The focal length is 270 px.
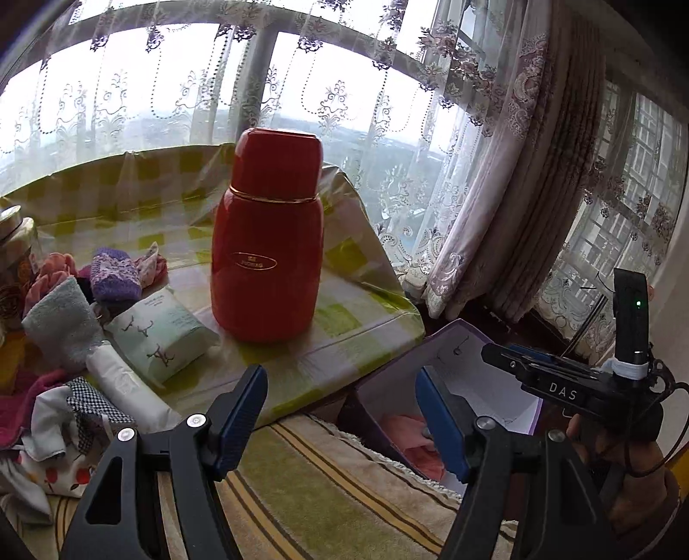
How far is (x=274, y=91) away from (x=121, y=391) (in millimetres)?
784

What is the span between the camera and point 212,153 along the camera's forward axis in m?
0.547

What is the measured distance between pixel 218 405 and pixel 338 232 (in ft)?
1.323

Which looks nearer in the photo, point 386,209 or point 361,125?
point 361,125

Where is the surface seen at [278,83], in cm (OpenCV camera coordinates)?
(-17.2, -60.5, 55.6)

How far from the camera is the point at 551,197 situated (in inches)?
44.25

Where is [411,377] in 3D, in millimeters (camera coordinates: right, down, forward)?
(148, 164, 515)

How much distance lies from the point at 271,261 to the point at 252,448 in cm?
16.9

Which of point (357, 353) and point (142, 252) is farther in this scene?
point (142, 252)

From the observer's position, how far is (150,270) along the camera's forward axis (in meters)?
0.319

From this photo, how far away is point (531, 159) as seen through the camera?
0.813 metres

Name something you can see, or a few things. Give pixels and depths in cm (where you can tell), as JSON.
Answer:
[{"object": "tissue pack", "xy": [162, 334], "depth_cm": 22.3}, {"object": "purple sock", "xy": [114, 278], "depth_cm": 24.4}, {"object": "grey towel", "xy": [65, 328]}, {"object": "tall red thermos", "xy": [269, 241], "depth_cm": 23.3}, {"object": "table", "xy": [353, 340], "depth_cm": 34.2}]

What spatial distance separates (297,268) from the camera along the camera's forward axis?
0.260m

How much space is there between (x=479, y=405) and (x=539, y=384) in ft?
1.346

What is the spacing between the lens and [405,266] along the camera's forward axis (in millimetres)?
1298

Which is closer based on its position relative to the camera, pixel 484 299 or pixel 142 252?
pixel 142 252

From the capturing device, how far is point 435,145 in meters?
0.877

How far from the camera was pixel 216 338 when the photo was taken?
26.6 centimetres
